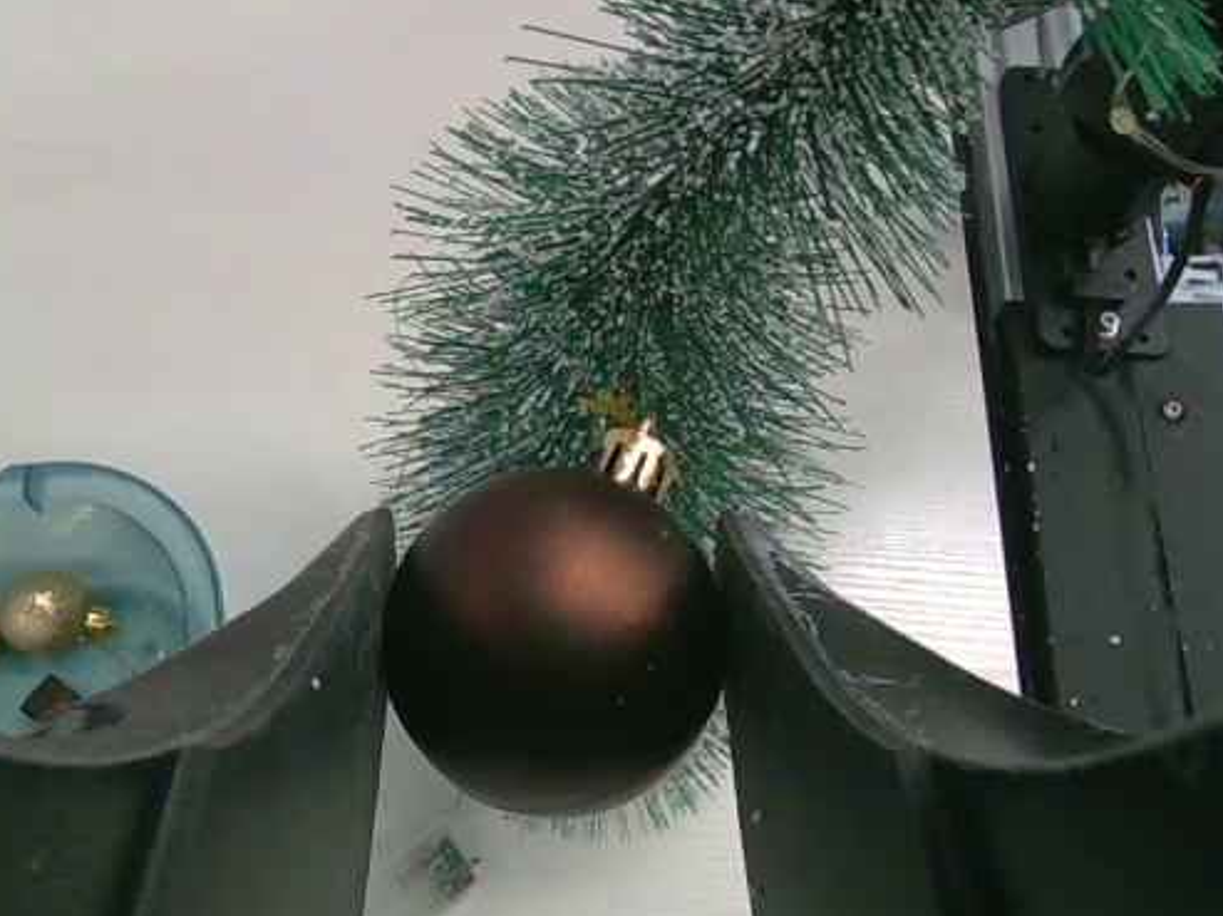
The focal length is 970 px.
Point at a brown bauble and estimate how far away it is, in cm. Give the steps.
Position in the image: (554, 661)
Endpoints: (434, 521), (676, 763)
Apparent size = √((676 - 434)² + (763 - 521)²) = 342 px
Actual size ≈ 4.5 cm
Depth = focal length · actual size / apparent size = 970 · 4.5 / 342 = 12.8 cm
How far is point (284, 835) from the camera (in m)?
0.078
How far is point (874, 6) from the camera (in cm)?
13.8
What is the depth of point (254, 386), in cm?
51.8
